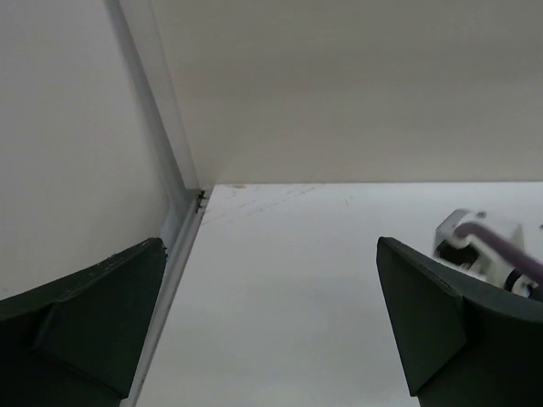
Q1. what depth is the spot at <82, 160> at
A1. 510 millimeters.

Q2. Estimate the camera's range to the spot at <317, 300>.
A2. 560 millimeters.

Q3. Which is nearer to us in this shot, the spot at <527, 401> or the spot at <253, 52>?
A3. The spot at <527, 401>.

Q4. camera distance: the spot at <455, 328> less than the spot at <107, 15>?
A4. Yep.

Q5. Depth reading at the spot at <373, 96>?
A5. 631 millimeters.

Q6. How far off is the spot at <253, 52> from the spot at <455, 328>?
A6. 605 millimeters.

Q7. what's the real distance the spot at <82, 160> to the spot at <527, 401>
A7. 555 millimeters.

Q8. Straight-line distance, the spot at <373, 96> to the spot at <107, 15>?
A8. 455 millimeters.

